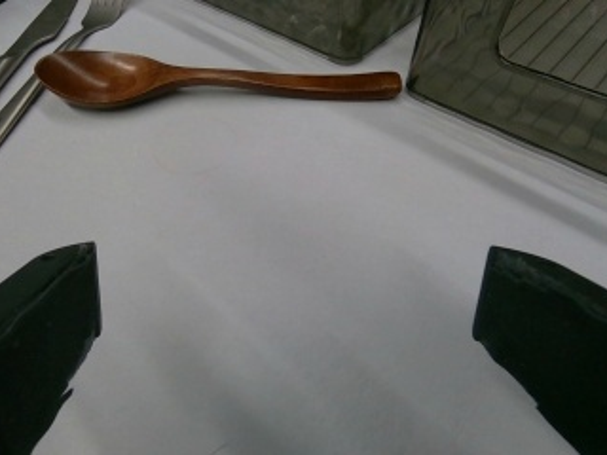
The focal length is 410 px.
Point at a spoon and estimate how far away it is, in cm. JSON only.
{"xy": [97, 80], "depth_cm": 20.5}
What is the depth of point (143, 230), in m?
0.164
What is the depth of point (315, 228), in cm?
15.8
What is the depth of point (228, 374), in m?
0.128
